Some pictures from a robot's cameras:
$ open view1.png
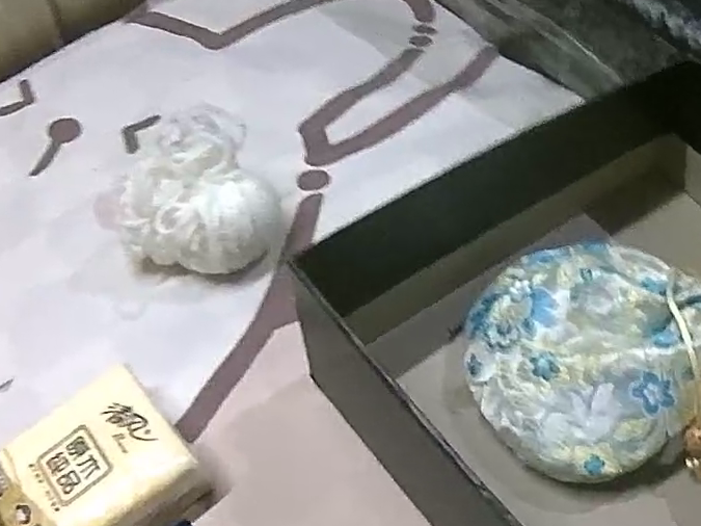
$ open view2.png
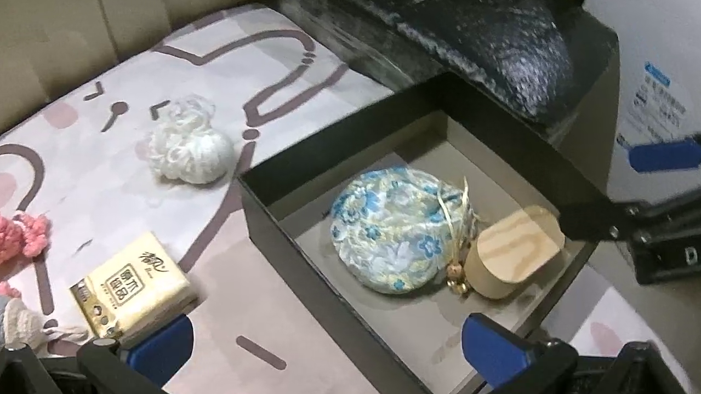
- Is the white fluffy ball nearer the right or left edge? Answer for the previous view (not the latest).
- Left.
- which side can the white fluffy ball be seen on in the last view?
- Left.
